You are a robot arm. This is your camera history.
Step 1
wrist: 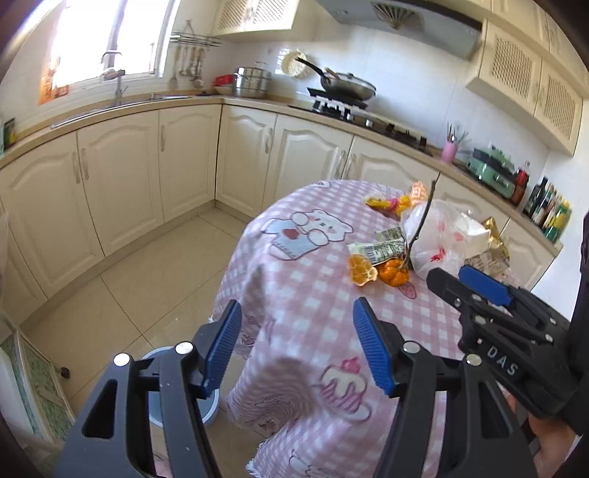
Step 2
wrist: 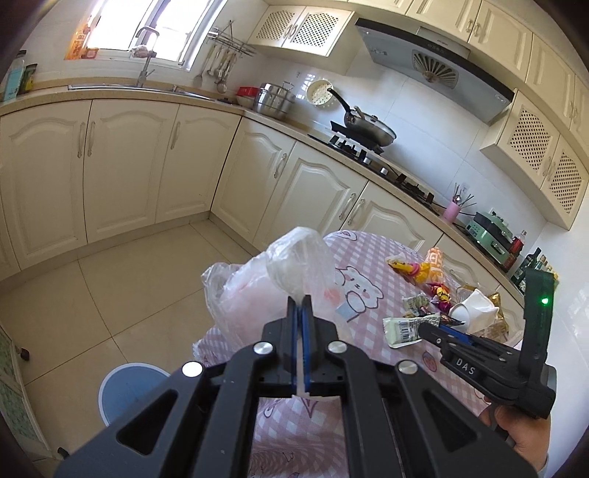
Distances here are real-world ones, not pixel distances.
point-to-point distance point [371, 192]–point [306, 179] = 32.1 cm
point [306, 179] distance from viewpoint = 107.2 cm
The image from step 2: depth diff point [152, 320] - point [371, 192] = -17.5 cm
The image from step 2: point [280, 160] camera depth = 110.8 cm
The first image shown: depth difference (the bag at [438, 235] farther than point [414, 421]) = 20.7 cm
